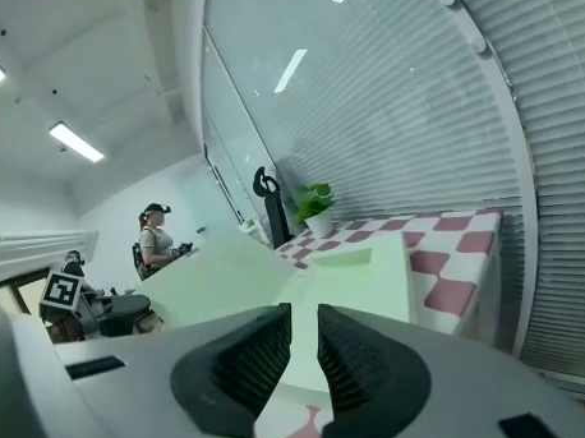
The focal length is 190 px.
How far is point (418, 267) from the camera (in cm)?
32.2
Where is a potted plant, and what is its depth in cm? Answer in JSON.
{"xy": [313, 208], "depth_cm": 75.4}
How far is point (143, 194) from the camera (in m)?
3.314
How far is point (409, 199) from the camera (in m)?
0.549
